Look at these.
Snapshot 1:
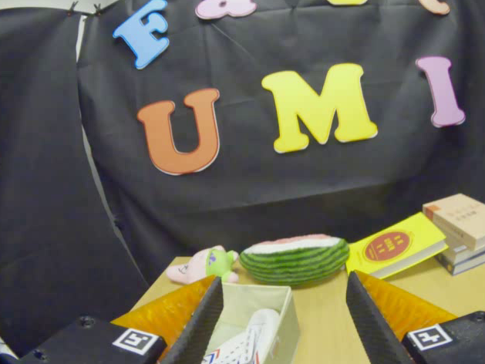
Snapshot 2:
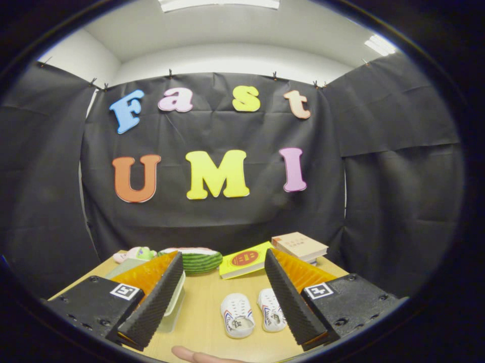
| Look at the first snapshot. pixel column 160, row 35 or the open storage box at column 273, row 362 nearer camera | the open storage box at column 273, row 362 |
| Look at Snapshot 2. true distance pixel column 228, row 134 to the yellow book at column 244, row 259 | 30 inches |
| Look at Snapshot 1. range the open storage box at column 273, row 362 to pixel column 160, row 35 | 47 inches |
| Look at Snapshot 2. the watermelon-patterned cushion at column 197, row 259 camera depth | 22 inches |
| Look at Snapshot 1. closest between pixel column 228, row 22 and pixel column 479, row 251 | pixel column 479, row 251 |
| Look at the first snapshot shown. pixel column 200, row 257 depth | 26 inches |
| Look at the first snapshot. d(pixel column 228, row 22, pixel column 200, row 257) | 36 inches |
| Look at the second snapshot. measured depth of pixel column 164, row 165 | 33 inches |
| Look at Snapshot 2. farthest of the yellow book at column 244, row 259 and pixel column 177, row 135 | pixel column 177, row 135 |
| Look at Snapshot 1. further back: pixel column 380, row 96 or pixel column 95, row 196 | pixel column 95, row 196 |
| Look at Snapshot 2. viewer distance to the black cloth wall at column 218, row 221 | 34 inches |
